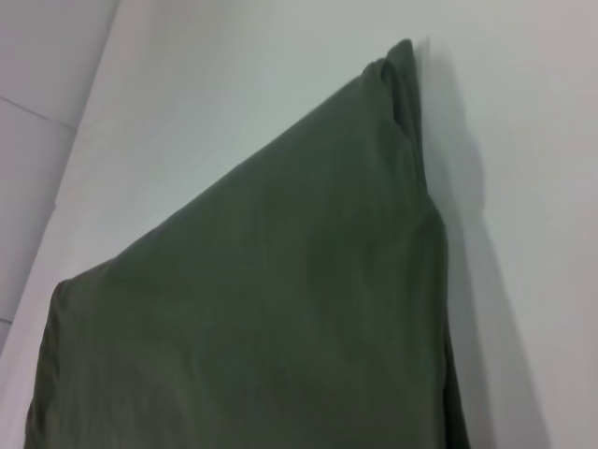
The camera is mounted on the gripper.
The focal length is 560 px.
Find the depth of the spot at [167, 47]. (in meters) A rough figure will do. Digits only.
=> 0.80
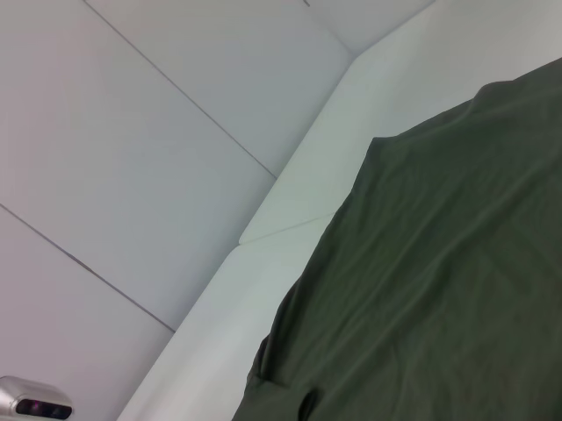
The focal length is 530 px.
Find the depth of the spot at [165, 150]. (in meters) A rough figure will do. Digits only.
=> 1.05
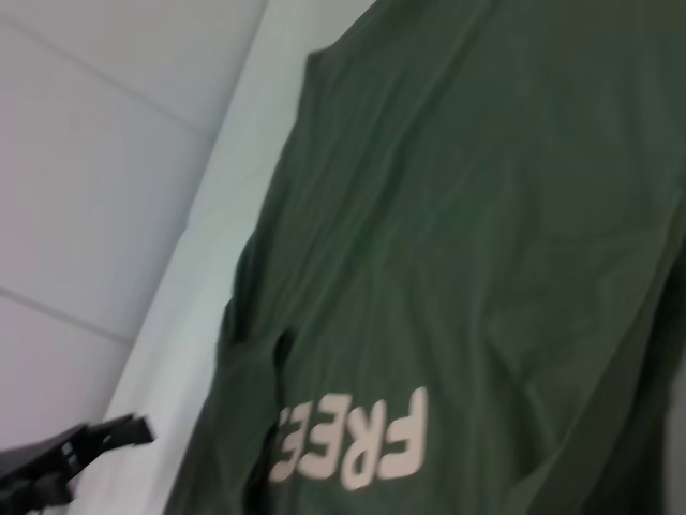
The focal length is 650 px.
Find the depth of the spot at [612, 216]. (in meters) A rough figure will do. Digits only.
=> 0.29
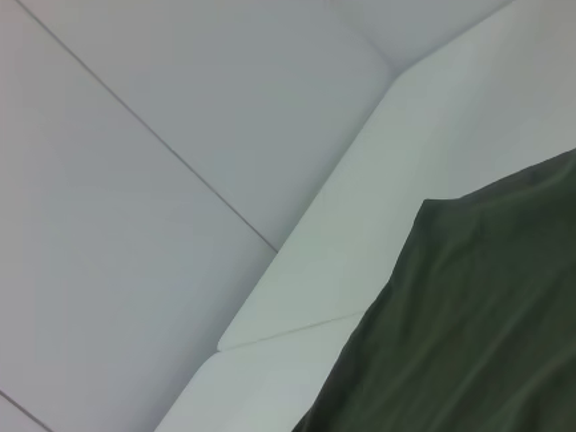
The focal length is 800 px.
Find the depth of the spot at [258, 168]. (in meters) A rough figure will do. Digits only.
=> 1.19
